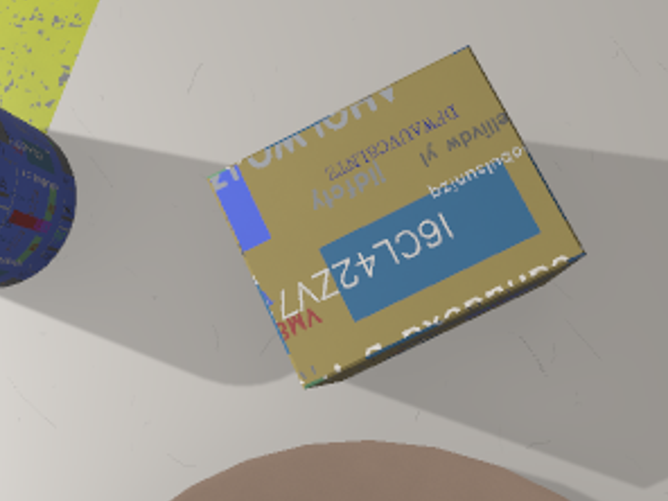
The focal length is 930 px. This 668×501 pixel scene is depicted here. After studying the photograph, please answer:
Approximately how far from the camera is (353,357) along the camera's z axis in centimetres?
23.8

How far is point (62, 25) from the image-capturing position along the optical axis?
365 millimetres

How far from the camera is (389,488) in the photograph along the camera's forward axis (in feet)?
1.026

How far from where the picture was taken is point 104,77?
0.358 metres

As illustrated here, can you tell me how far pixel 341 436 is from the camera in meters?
0.333

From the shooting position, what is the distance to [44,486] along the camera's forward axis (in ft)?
1.122

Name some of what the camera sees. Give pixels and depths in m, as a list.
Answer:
- box [393,220]: 0.241 m
